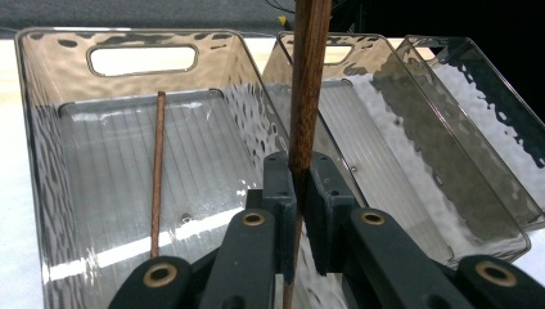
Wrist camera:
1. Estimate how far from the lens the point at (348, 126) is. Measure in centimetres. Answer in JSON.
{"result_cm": 35}
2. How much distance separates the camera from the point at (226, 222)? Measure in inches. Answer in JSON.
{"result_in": 9}
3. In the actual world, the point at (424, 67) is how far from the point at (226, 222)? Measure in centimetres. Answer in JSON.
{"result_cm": 30}
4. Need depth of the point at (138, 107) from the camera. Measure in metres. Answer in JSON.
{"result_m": 0.26}
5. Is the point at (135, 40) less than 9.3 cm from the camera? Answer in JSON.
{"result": false}
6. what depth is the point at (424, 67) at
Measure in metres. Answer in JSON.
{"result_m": 0.34}
